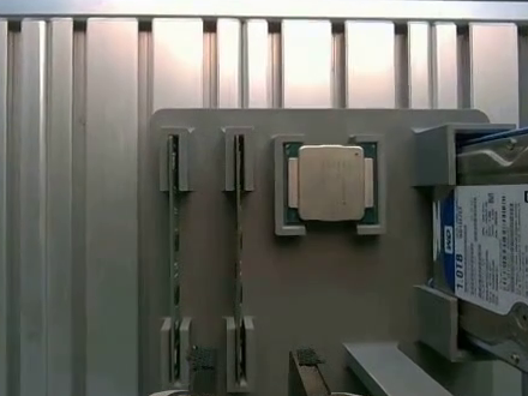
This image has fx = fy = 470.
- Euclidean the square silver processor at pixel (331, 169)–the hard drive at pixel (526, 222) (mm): 102
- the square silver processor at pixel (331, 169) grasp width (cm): 4
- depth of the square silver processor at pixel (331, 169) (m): 0.27
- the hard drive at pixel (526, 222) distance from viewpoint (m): 0.20
